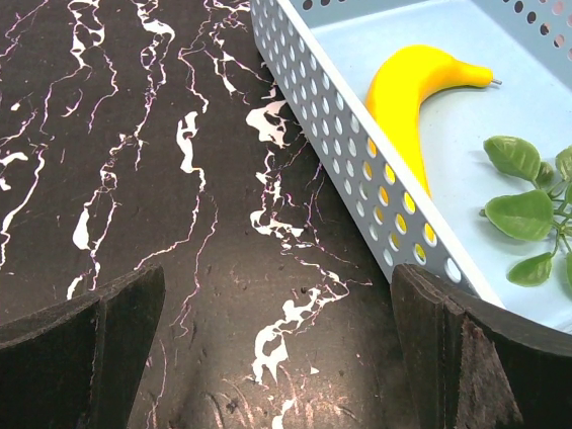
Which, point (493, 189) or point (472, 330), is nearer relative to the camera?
point (472, 330)

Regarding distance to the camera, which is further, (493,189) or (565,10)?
(565,10)

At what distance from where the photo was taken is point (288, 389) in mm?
178

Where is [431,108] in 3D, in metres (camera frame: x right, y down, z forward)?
(0.099, -0.071, 0.267)

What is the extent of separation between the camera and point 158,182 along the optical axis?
0.242 metres

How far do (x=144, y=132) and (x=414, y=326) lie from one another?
0.700 ft

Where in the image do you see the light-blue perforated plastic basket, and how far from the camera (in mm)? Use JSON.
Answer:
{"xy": [329, 115], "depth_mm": 195}

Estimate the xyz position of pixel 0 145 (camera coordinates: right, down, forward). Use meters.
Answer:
(-0.182, -0.044, 0.260)

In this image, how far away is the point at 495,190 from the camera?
0.757ft

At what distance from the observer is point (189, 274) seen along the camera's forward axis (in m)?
0.209

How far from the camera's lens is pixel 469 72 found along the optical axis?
0.267 meters

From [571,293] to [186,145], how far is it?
234mm

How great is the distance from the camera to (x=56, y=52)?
0.310 m

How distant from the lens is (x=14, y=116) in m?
0.273

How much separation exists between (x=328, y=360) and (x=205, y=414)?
6.0 cm

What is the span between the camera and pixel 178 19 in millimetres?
331

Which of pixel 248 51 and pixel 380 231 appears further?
pixel 248 51

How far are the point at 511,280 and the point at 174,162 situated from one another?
0.202 m
